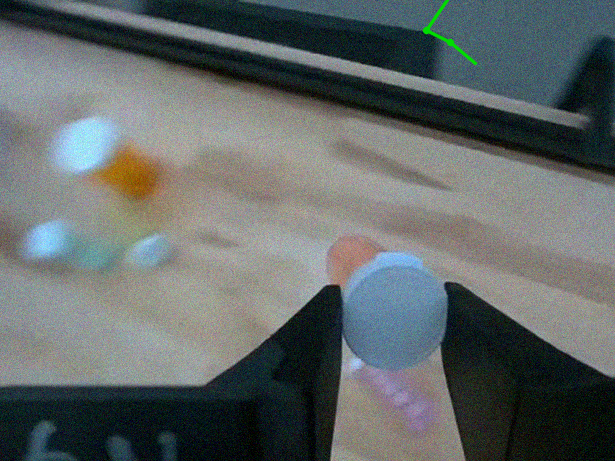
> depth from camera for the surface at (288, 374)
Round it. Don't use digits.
Six centimetres
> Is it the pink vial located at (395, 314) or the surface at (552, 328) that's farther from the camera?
The surface at (552, 328)
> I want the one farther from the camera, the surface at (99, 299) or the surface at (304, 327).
The surface at (99, 299)
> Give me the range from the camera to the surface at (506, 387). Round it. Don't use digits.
Six centimetres
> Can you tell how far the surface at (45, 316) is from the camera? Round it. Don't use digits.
Thirty-seven centimetres
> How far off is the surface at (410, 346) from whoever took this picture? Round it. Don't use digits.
Ten centimetres
